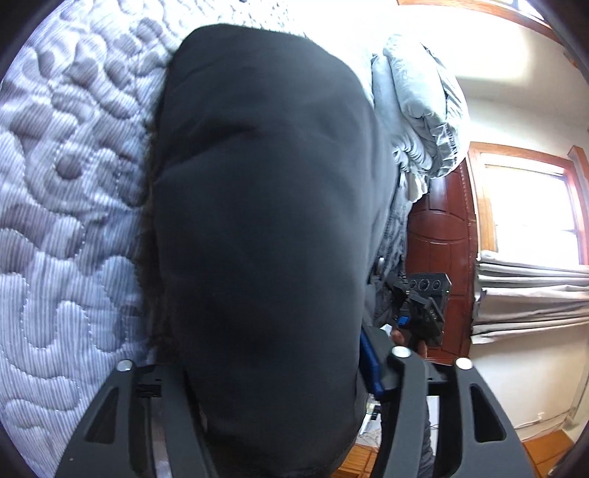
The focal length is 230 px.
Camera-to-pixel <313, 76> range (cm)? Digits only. 7.2
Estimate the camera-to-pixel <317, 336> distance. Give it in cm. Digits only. 6.9
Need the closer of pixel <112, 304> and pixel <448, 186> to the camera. pixel <112, 304>
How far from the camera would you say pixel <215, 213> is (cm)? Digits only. 6.9
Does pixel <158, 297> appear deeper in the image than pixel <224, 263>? Yep
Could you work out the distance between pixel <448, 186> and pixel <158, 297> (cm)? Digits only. 177.6
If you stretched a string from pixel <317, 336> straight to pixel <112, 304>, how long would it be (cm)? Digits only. 8.7
